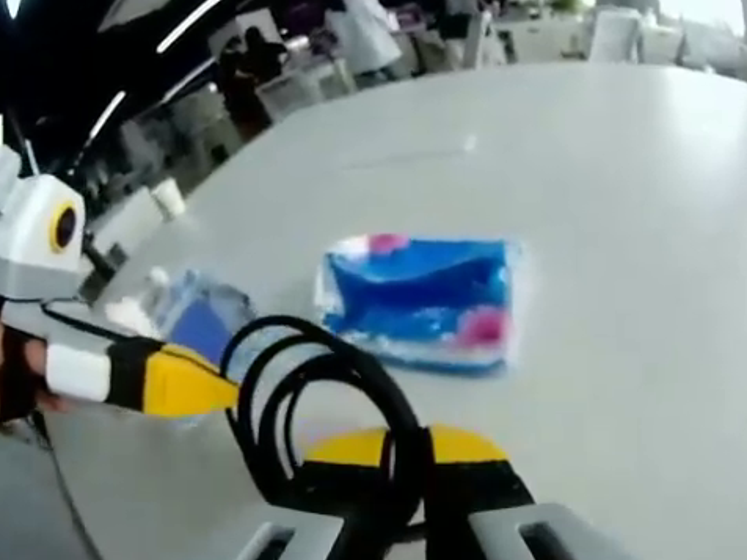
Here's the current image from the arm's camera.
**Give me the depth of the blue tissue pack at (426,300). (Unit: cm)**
I'd estimate 21.4 cm.

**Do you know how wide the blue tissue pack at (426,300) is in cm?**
13.2 cm wide.

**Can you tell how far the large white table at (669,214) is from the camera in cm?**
Close to 21.4 cm.

